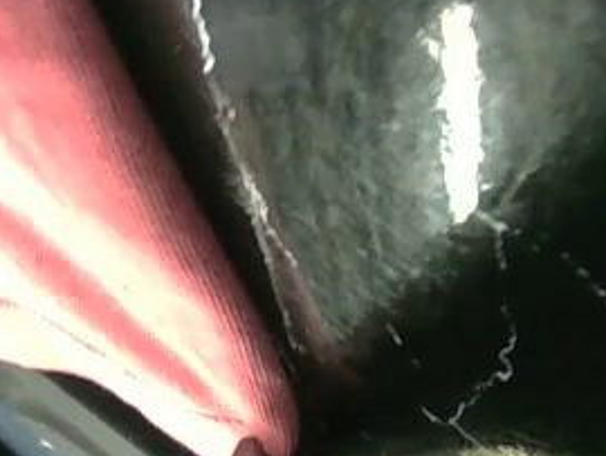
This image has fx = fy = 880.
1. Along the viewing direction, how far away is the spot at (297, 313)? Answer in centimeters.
Approximately 11 centimeters
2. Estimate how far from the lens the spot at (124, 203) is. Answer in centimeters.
Approximately 11 centimeters
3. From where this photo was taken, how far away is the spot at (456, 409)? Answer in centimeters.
Approximately 10 centimeters
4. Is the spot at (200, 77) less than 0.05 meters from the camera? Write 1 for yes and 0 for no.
0
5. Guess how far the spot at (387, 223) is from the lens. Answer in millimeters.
Approximately 82 millimeters
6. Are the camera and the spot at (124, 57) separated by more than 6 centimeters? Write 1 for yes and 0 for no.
1
